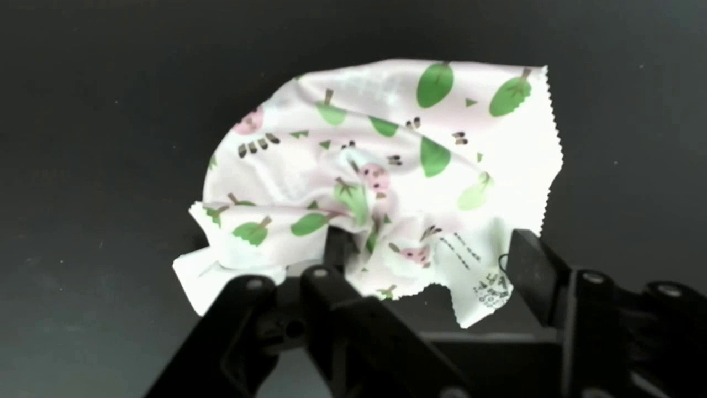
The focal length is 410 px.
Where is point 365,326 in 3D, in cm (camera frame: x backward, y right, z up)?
(-9.1, 0.2, -2.8)

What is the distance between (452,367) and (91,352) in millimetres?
265

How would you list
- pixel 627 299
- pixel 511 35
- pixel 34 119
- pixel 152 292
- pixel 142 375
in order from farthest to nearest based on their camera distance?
pixel 142 375 → pixel 152 292 → pixel 34 119 → pixel 511 35 → pixel 627 299

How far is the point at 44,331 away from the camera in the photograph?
0.817 ft

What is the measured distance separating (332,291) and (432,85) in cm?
8.8

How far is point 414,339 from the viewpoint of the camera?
0.286 ft

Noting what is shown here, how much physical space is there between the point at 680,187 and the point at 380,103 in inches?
5.42

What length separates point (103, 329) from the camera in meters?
0.245

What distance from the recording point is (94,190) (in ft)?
0.648

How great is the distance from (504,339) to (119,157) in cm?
17.9

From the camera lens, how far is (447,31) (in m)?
0.153

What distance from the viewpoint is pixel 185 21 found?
0.517 feet

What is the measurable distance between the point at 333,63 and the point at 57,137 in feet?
0.433

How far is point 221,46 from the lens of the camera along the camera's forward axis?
16.1cm

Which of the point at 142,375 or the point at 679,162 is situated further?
the point at 142,375

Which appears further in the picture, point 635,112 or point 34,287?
point 34,287

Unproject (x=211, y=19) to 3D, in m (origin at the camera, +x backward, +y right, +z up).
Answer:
(-0.156, -0.055, 0.070)

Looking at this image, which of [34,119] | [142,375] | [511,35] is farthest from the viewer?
[142,375]

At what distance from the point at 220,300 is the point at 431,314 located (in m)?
0.143

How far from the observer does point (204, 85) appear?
169mm

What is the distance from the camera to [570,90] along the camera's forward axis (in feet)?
0.527

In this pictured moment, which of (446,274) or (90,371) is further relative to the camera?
(90,371)

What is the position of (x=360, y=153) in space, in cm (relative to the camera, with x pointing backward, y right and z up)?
(-16.2, 0.2, 1.9)
